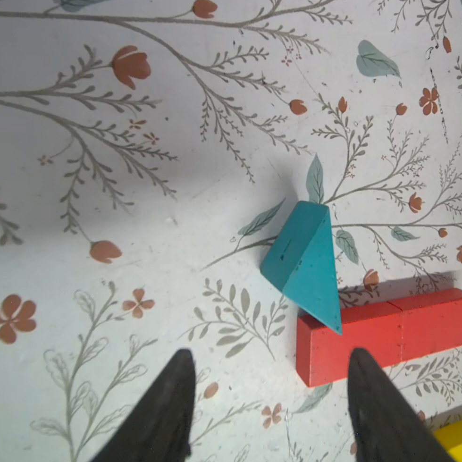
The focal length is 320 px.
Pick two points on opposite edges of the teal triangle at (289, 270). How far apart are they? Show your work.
True span ≈ 3.6 cm
Opposite edges: (261, 273), (335, 266)
Span in the image = √((335 − 261)² + (273 − 266)²) = 74 px
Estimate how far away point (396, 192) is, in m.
0.192
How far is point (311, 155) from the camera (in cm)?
16.9
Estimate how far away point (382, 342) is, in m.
0.175
